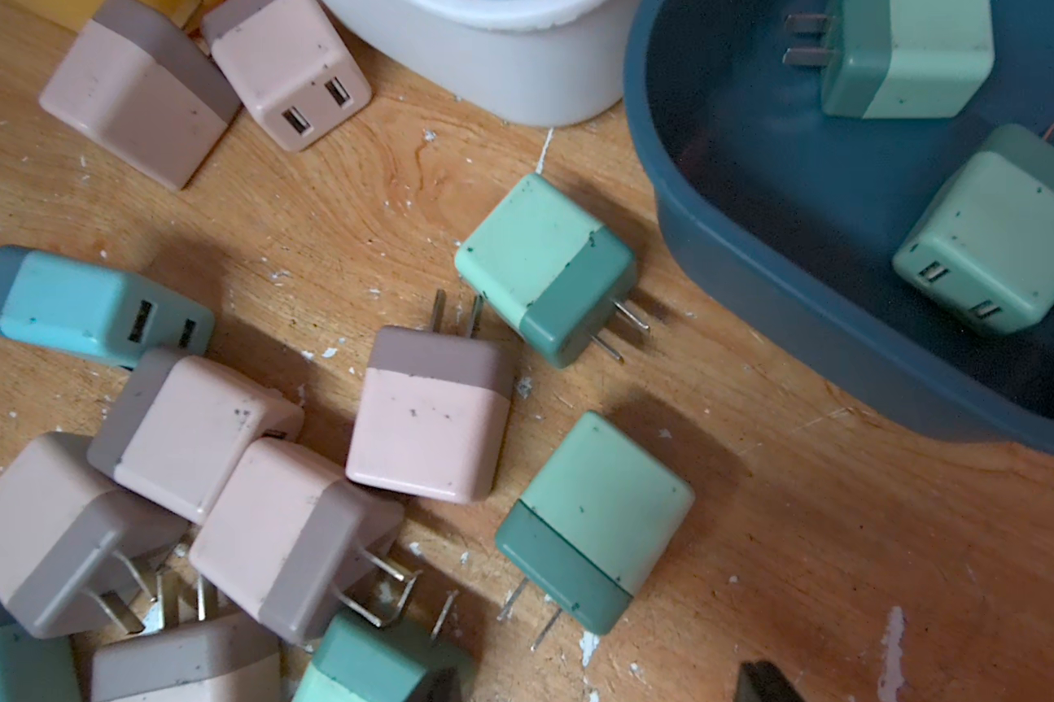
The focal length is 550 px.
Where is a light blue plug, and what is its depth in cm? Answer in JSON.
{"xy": [80, 308], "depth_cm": 16.1}
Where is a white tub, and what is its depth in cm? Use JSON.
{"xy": [526, 54], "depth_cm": 16.1}
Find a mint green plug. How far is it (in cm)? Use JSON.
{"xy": [1014, 224], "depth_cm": 15.7}
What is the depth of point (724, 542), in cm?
17.4
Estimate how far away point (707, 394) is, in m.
0.184
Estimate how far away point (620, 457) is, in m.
0.156
